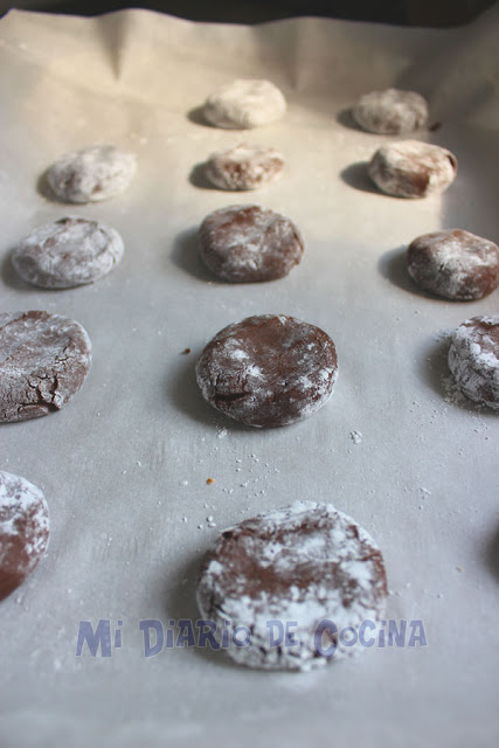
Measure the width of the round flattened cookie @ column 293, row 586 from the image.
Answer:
approx. 48 mm
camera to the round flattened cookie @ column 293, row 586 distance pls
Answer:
approx. 182 mm
